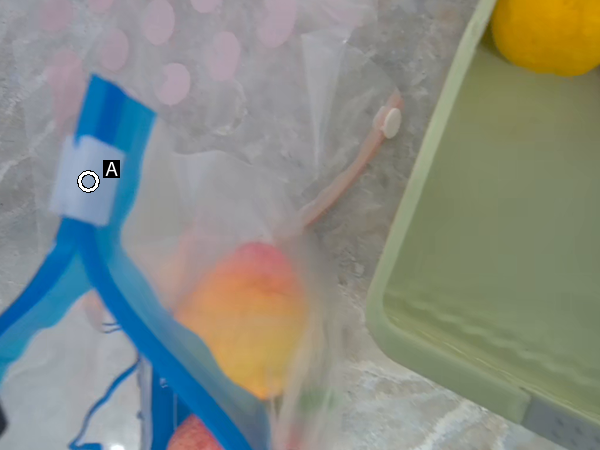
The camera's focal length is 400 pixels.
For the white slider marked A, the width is 12 millimetres.
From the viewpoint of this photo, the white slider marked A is 83 millimetres away.
